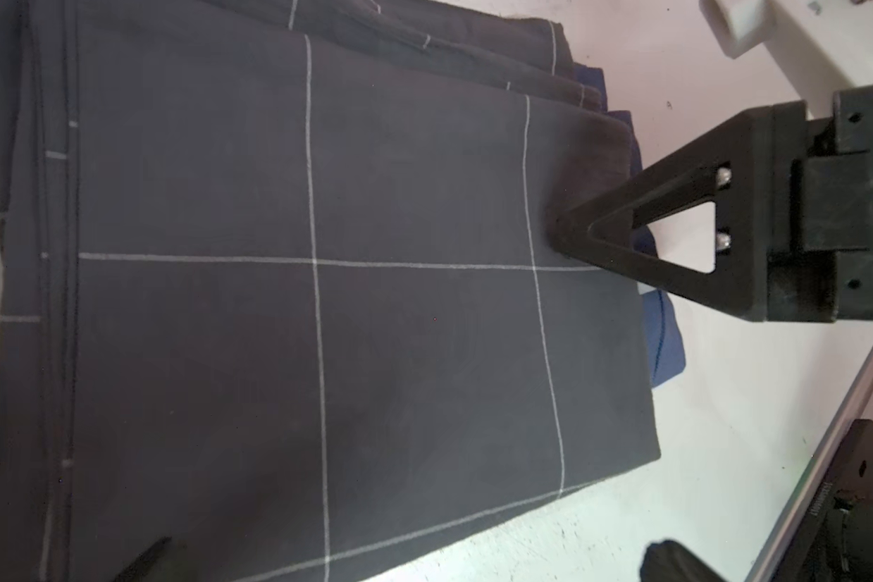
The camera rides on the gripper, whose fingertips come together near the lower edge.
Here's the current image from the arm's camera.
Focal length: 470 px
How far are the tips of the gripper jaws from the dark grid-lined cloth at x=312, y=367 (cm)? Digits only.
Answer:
7.4
